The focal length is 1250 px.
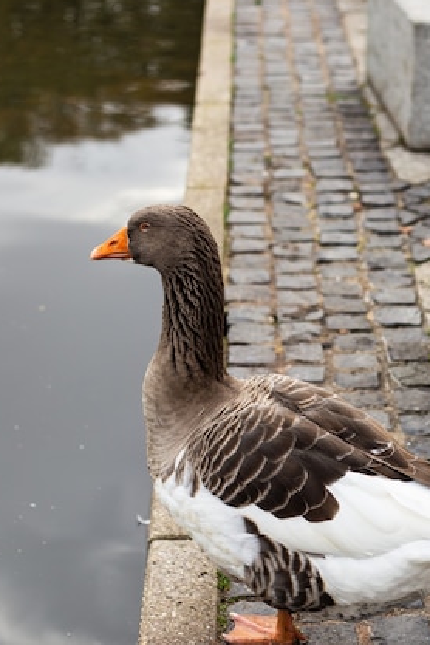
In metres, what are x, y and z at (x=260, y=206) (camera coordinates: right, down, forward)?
(0.28, -0.70, 7.63)

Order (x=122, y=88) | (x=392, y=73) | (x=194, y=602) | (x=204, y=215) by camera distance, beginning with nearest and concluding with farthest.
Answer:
(x=194, y=602)
(x=204, y=215)
(x=392, y=73)
(x=122, y=88)

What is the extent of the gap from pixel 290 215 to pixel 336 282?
3.19ft

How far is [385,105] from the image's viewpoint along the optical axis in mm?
9051

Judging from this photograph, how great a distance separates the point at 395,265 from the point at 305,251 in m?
0.53

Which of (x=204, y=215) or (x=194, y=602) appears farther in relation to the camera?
(x=204, y=215)

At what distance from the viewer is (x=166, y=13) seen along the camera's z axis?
1253cm

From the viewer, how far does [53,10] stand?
12496 millimetres

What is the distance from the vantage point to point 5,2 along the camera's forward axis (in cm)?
1269

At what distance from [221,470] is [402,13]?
17.9 feet

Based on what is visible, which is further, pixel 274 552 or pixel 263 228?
pixel 263 228

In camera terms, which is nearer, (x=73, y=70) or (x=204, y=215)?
(x=204, y=215)

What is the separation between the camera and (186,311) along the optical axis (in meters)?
4.16

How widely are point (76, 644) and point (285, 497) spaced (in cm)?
124

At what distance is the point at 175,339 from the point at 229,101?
5.57 meters

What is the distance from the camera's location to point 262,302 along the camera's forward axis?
642cm

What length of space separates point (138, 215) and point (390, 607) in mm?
1493

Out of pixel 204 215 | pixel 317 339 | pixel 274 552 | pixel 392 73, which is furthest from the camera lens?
pixel 392 73

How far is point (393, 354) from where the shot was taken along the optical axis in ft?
19.1

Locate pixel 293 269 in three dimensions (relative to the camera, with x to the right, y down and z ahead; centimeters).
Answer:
(42, -28, 677)

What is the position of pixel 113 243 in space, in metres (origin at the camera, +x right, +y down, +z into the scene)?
(-0.34, -0.26, 4.23)

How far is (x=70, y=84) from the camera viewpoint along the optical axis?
10.4m

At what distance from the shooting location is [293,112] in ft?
30.4
